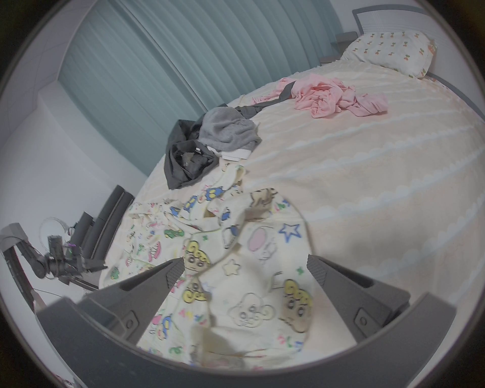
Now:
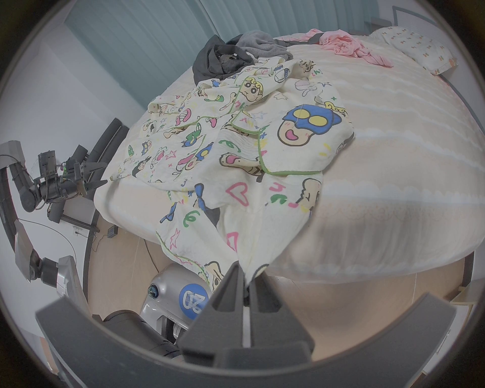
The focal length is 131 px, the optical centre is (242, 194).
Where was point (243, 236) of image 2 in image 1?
out of view
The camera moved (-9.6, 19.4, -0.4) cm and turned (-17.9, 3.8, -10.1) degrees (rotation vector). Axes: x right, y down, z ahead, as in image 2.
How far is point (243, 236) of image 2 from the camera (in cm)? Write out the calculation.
Match in image 1: out of view, so can't triangulate
Depth: about 9.4 cm
